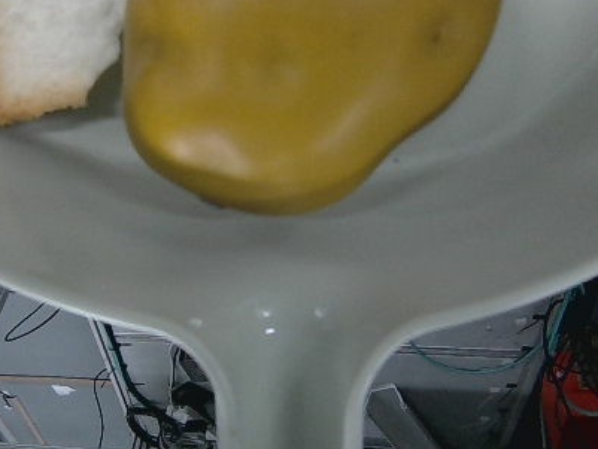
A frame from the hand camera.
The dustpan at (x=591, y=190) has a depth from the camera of 16.3 centimeters.
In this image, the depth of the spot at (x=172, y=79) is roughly 12.6 centimeters.
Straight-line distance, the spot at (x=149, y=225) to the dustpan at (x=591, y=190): 10.2 centimeters.
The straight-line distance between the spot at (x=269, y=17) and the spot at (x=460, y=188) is 7.6 centimeters.
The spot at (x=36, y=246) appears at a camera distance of 14.5 centimeters.
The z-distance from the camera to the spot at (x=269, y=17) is 12.6 centimeters.
